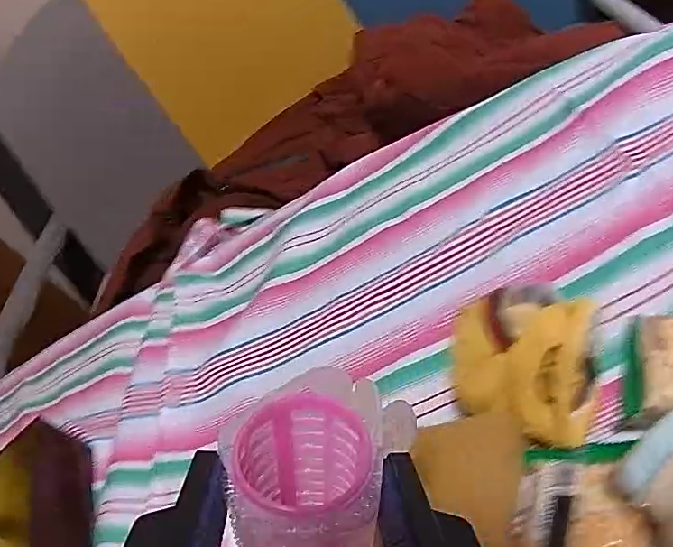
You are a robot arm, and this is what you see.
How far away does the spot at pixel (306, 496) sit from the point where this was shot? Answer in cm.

13.0cm

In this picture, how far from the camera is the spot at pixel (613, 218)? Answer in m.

0.283m

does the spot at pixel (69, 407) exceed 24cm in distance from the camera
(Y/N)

Y

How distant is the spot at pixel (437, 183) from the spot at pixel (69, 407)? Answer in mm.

400mm

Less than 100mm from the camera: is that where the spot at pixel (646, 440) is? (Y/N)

N

